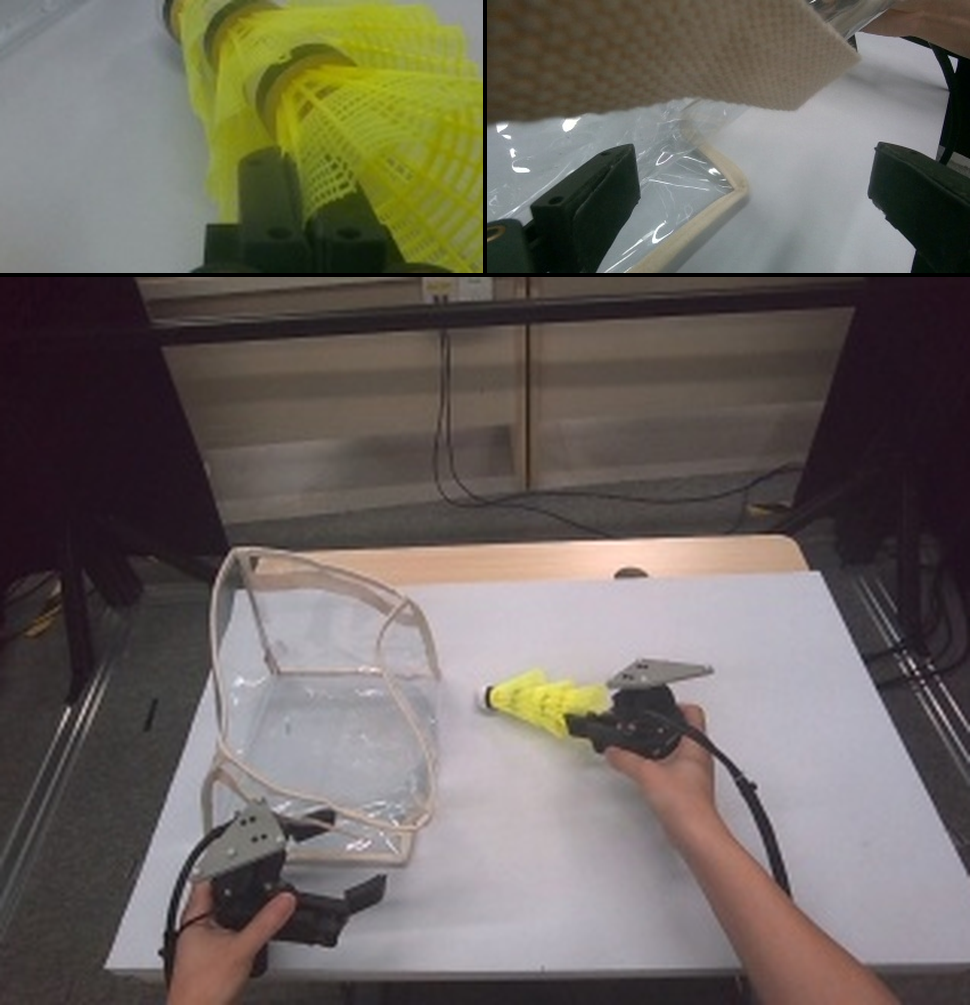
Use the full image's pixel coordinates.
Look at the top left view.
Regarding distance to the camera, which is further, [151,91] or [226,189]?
[151,91]

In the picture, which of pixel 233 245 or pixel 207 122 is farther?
pixel 207 122

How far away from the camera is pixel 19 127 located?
0.191 meters

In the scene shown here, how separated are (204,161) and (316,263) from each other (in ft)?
0.300

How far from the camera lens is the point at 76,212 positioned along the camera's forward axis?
0.534 ft

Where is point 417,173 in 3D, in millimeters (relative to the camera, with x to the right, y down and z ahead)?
(41, 9, 131)

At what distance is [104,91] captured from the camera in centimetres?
19.5

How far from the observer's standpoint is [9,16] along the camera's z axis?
0.234m

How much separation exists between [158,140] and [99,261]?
0.043m

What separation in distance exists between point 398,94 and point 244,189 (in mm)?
40

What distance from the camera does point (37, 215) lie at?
0.165m

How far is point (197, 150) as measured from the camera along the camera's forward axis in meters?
0.170

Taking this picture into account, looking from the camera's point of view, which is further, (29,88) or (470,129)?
(29,88)

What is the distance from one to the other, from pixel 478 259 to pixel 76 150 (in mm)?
122

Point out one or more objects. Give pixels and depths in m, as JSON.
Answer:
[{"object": "shuttlecocks", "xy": [414, 122], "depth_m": 0.115}]

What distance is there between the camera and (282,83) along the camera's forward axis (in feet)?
0.392

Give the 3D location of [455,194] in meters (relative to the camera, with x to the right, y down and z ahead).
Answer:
(0.048, 0.013, 0.125)

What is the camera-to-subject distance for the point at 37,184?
0.567 feet
